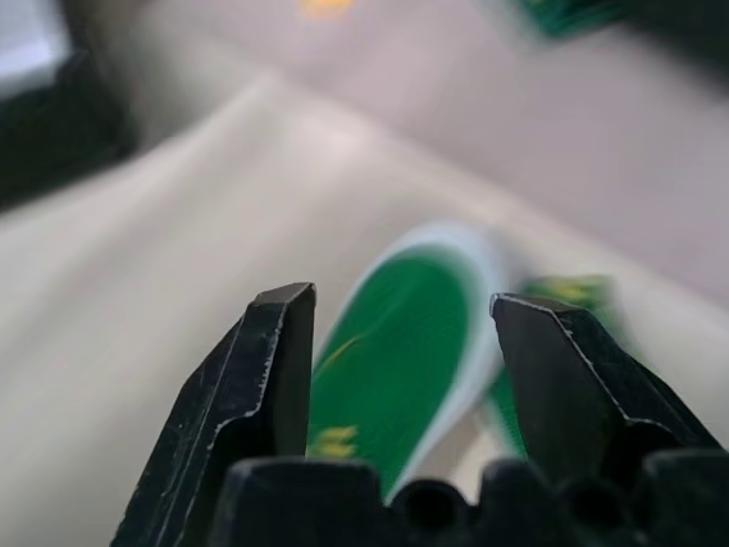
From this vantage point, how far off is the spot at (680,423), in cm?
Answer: It's about 6.3 cm away.
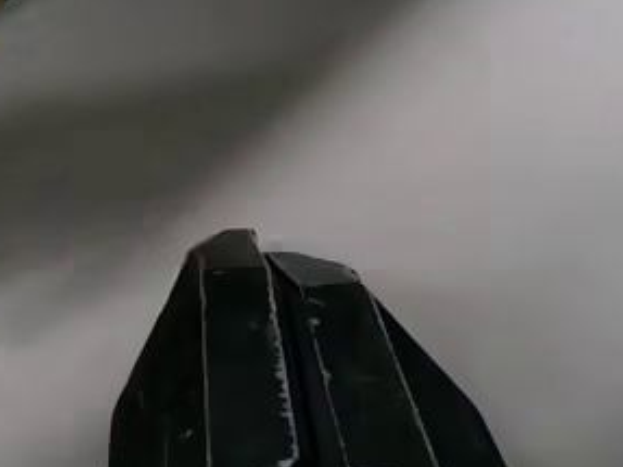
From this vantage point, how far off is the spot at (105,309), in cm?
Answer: It's about 9.5 cm away.
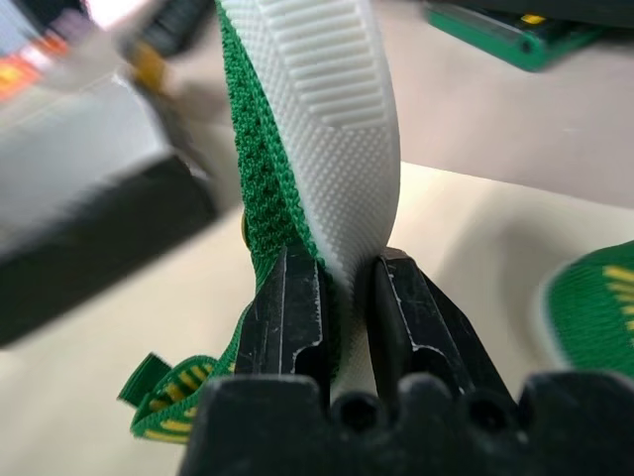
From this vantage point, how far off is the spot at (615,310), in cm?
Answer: It's about 12.1 cm away.
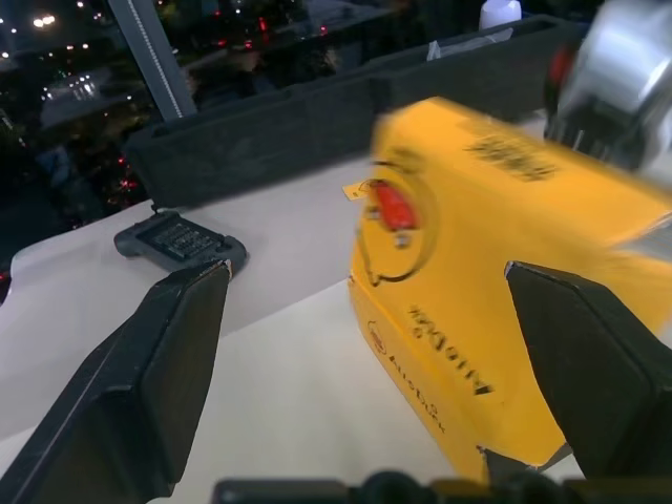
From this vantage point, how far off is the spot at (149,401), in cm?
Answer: It's about 6.0 cm away.
